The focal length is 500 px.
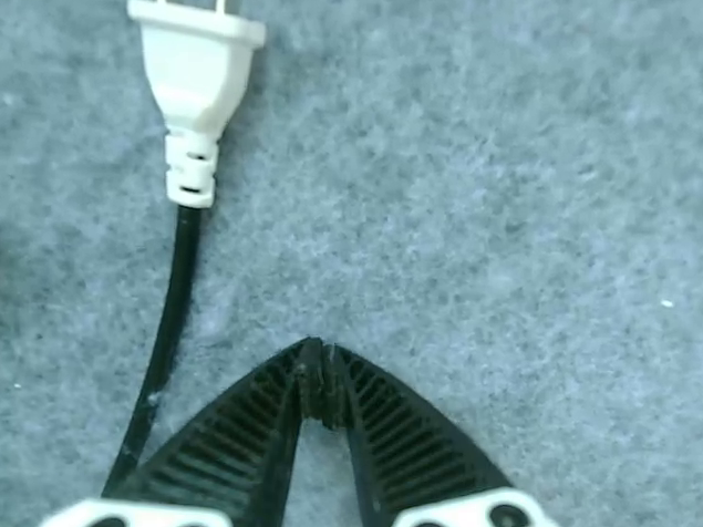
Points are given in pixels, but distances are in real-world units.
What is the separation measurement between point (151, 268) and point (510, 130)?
0.091m

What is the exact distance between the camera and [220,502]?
0.080 m

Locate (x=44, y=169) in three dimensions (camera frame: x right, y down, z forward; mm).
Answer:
(-74, -23, 123)

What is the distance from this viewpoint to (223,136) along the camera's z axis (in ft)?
0.383

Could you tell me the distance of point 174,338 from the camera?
4.98 inches

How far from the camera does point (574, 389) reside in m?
0.117

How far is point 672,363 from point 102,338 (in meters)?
0.139

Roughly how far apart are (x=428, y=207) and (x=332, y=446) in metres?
0.065

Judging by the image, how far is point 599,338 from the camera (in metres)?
0.114

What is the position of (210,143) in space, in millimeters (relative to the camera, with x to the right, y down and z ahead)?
(-30, -26, 109)

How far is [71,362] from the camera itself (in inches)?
5.23

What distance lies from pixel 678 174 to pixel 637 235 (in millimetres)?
15

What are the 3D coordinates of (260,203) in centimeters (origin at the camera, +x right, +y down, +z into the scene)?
(-2.1, -1.4, 11.9)

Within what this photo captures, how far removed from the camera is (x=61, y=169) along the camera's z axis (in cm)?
12.3

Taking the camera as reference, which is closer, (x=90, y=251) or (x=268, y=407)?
(x=268, y=407)

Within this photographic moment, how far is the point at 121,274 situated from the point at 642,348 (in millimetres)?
126

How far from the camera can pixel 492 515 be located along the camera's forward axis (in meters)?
0.075

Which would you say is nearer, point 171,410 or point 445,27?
point 445,27

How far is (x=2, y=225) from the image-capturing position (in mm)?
128

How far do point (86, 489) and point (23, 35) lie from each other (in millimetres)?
117
